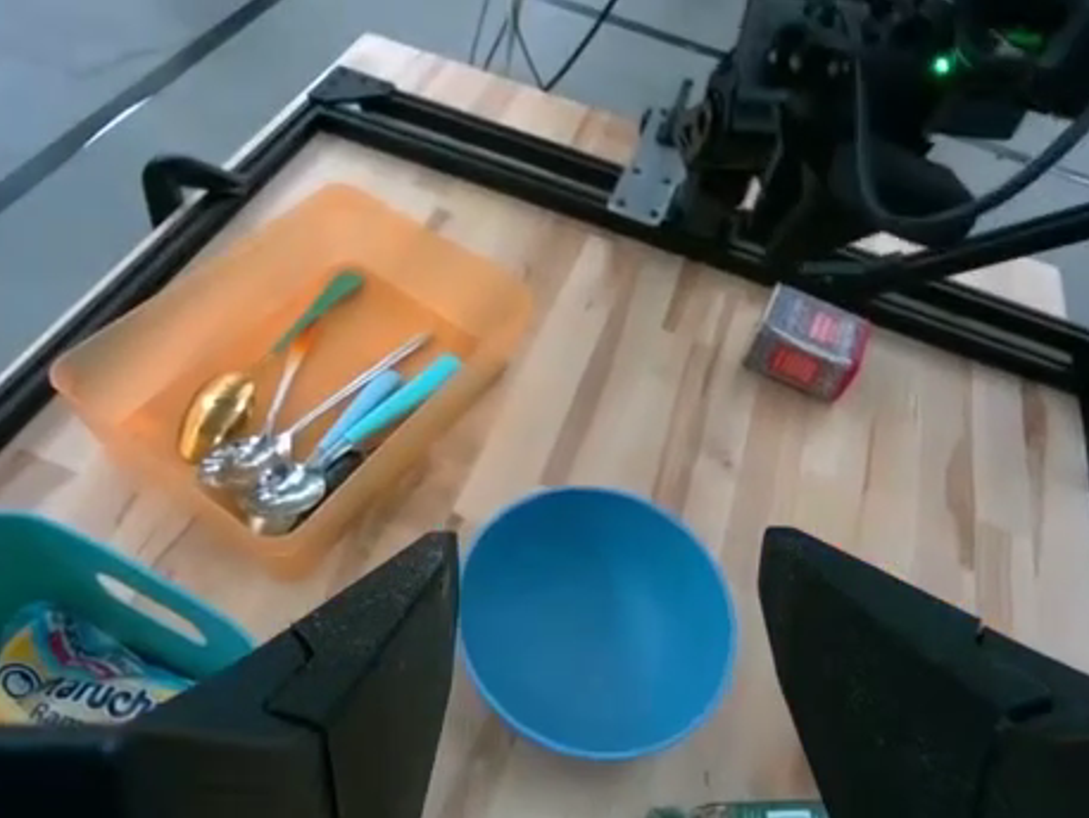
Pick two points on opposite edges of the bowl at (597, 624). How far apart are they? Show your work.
Actual size ≈ 14.5 cm
Edges: (599, 488), (599, 759)
Apparent size = 759 − 488 = 271 px
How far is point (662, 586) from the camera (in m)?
0.46
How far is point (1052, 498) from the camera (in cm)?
59.0
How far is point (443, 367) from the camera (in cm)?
55.5
